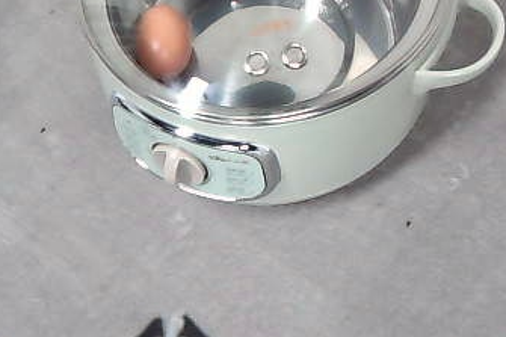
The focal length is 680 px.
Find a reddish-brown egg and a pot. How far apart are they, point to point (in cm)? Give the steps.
Reddish-brown egg: at (163, 41), depth ≈ 47.8 cm
Pot: at (281, 145), depth ≈ 40.7 cm
Offset across the image ≈ 10.7 cm
Depth offset = 47.8 − 40.7 = 7.1 cm
Straight-line distance = √(offset across the image² + depth offset²) = √(10.7² + 7.1²) = 12.8 cm
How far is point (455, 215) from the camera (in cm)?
49.0
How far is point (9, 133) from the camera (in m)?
0.57
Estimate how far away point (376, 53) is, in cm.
50.2
